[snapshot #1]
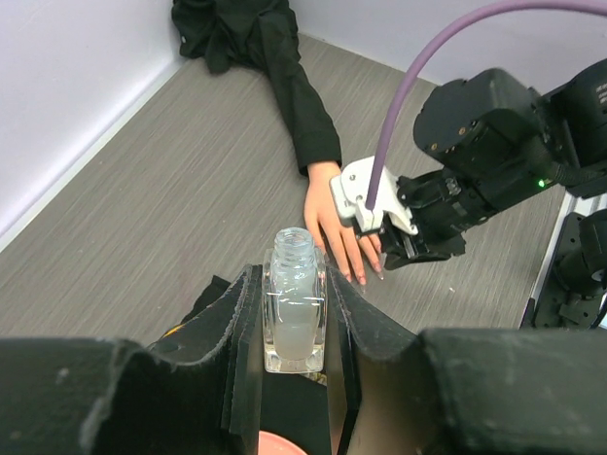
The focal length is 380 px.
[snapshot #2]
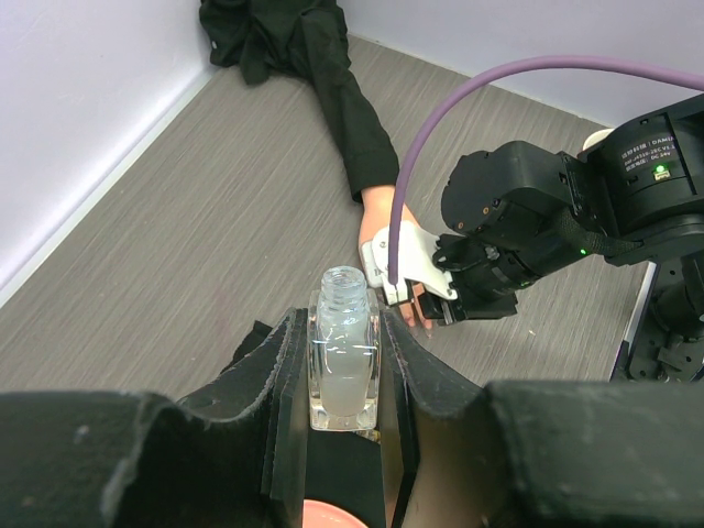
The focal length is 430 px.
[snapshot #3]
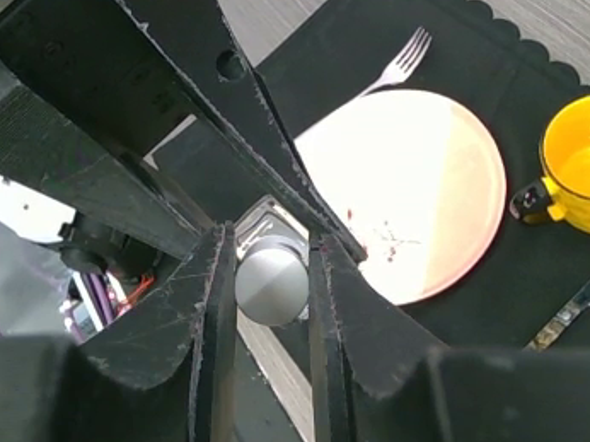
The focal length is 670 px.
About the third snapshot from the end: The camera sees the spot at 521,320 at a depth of 50.8 centimetres.
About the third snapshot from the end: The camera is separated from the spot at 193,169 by 62.4 centimetres.
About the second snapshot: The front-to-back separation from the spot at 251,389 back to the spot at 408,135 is 56.4 centimetres.
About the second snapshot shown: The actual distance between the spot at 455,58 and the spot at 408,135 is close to 17.3 centimetres.
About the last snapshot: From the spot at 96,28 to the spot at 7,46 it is 2.3 centimetres.
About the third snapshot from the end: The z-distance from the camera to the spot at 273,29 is 65.3 centimetres.
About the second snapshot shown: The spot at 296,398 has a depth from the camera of 10.1 centimetres.
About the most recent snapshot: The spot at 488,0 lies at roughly 65.6 centimetres from the camera.
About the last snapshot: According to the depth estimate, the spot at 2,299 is 77.6 centimetres from the camera.
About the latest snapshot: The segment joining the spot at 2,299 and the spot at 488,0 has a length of 62.9 centimetres.
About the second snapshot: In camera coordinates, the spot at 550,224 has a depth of 27.8 centimetres.
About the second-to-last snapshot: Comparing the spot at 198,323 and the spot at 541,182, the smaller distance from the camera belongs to the spot at 541,182.
